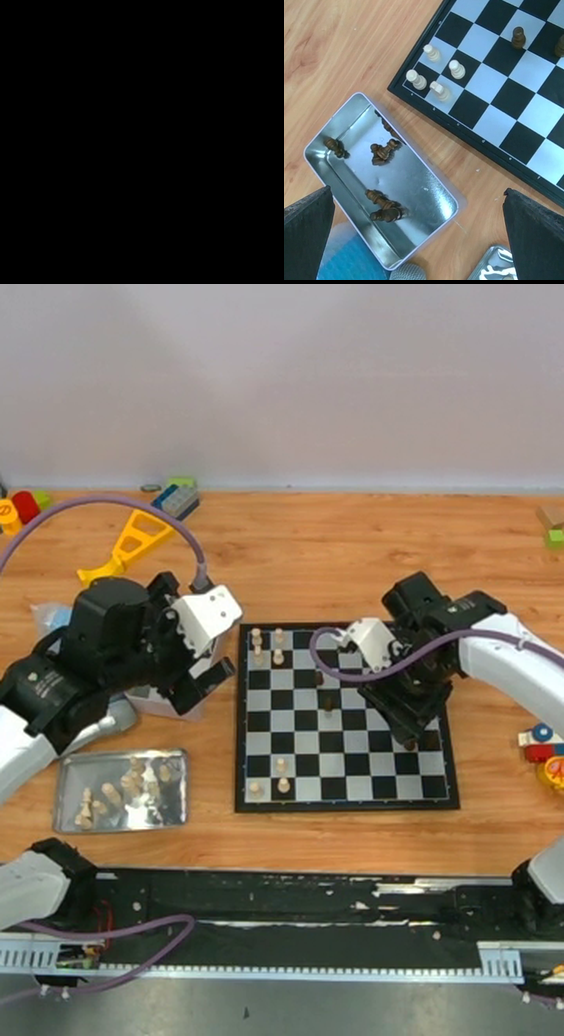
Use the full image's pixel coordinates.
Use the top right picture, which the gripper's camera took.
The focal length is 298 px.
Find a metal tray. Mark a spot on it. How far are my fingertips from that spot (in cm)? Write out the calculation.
Where the fingertips would meet: pixel (418, 194), depth: about 14.9 cm
Metal tray: pixel (434, 198), depth: about 36.9 cm
Forward = object depth - fingertip depth = 36.9 - 14.9 = 22.0 cm
Right of the fingertips: about 1.7 cm
Down from the fingertips: about 3.2 cm
Distance = sqrt(forward^2 + right^2 + down^2) = sqrt(22.0^2 + 1.7^2 + 3.2^2) = 22.3 cm
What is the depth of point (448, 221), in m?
0.329
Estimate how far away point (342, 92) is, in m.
0.428
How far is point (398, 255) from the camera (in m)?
0.377
